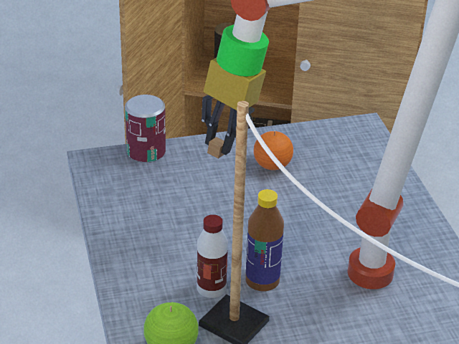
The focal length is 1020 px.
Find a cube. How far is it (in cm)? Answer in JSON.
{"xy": [216, 147], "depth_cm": 167.4}
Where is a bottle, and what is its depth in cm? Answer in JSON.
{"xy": [265, 244], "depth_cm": 159.1}
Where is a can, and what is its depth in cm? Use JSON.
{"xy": [145, 128], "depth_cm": 186.9}
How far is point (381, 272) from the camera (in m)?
1.643
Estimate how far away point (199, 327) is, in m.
1.584
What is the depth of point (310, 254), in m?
1.727
